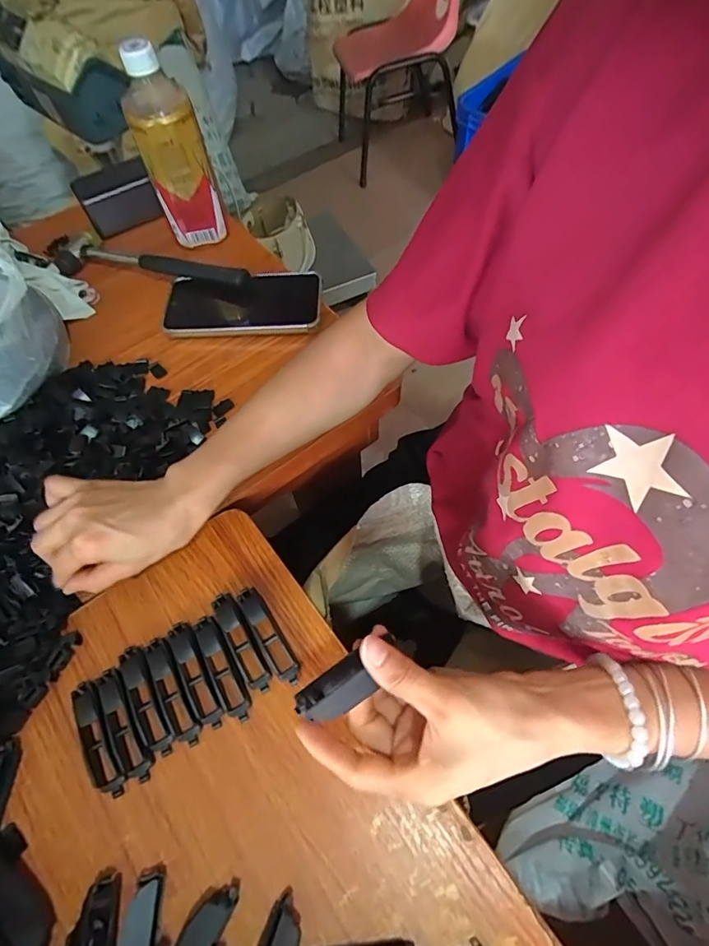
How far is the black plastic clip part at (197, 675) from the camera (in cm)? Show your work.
Opposite edges: (175, 626), (214, 726)
Actual size ≈ 7.8 cm
Size in pixels = √((214 - 175)² + (726 - 626)²) = 107 px
Focal length ≈ 470 px
Depth = focal length × actual size / size in pixels = 470 × 7.8 / 107 = 34.3 cm
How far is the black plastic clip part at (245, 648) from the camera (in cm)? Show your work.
Opposite edges: (218, 597), (264, 690)
Actual size ≈ 7.7 cm
Size in pixels = √((264 - 218)² + (690 - 597)²) = 104 px
Depth = focal length × actual size / size in pixels = 470 × 7.7 / 104 = 34.8 cm
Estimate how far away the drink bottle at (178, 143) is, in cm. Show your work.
Opposite edges: (127, 39), (212, 245)
Actual size ≈ 24.1 cm
Size in pixels = √((212 - 127)² + (245 - 39)²) = 223 px
Depth = focal length × actual size / size in pixels = 470 × 24.1 / 223 = 50.8 cm
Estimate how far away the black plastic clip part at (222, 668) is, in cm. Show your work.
Opposite edges: (200, 619), (245, 718)
Actual size ≈ 7.9 cm
Size in pixels = √((245 - 200)² + (718 - 619)²) = 109 px
Depth = focal length × actual size / size in pixels = 470 × 7.9 / 109 = 34.1 cm
